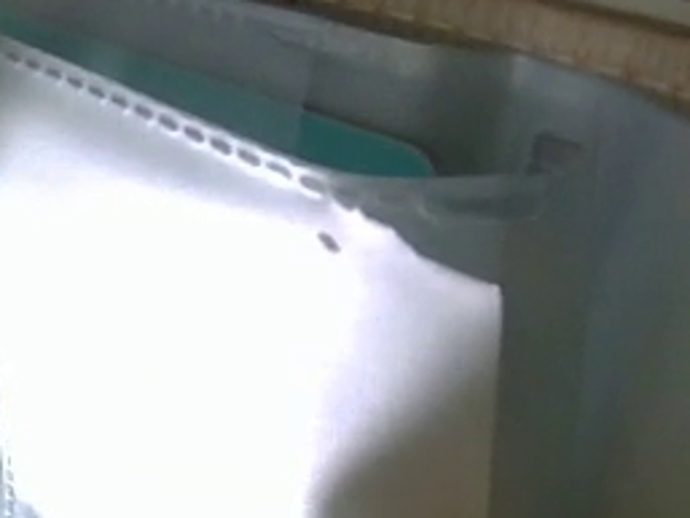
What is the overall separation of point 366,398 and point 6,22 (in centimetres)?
5.3

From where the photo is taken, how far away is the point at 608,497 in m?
0.073

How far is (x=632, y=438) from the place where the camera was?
0.234 feet

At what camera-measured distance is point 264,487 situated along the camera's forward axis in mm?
89

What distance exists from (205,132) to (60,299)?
0.092ft

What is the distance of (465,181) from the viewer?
71mm

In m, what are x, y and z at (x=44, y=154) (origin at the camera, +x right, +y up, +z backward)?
(-0.028, 0.010, -0.096)

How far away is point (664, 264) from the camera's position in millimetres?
68

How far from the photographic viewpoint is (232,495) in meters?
0.092

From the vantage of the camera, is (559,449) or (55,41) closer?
(559,449)

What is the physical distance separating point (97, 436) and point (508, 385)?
4.7 cm

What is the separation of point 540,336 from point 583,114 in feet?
0.048

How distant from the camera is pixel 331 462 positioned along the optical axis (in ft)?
0.275

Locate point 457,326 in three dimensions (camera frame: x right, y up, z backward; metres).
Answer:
(0.007, -0.005, -0.074)

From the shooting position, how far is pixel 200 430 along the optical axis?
93mm

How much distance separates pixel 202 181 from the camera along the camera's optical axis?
0.277 ft

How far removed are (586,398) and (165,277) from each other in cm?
3.7

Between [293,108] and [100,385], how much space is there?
3.7cm

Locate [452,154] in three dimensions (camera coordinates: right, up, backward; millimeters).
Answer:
(7, 7, -75)

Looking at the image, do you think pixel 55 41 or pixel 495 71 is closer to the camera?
pixel 495 71
